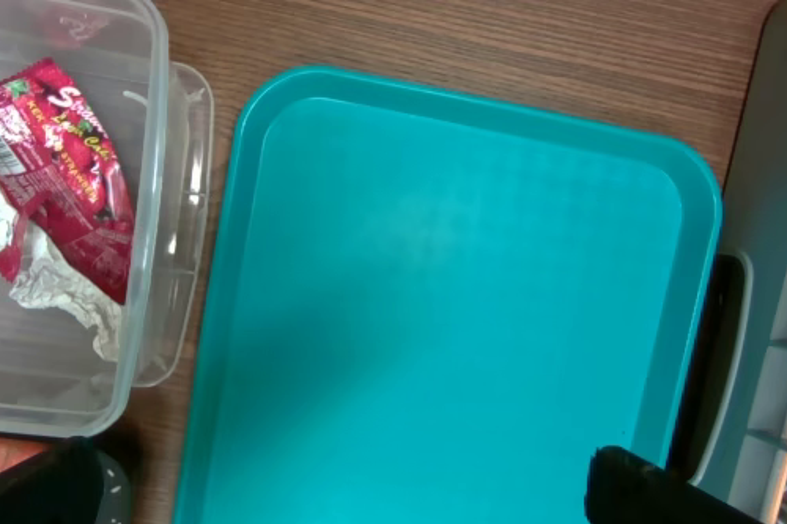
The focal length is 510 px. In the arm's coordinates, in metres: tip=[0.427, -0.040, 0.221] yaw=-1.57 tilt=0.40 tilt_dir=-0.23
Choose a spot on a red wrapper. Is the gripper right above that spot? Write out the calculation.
Red wrapper: pixel (32, 125)
Going straight down, the gripper lands at: (310, 315)
Gap right in the picture ≈ -0.150 m
Gap up in the picture ≈ 0.106 m
Picture right, in the arm's axes = (cos(yaw), sin(yaw)) = (cos(-1.57), sin(-1.57)) = (0.001, -1.000)
Picture up, in the arm's axes = (-sin(yaw), cos(yaw)) = (1.000, 0.001)
Move = gap right · picture right + gap up · picture up = -0.150 · (0.001, -1.000) + 0.106 · (1.000, 0.001) = (0.106, 0.150) m
Goal = tip + move = (0.427, -0.040) + (0.106, 0.150) = (0.533, 0.110) m
Length of the move = √(0.106² + 0.150²) = 0.184 m
Lined up (within 0.02 m)? 0.184 ≥ 0.02, so no
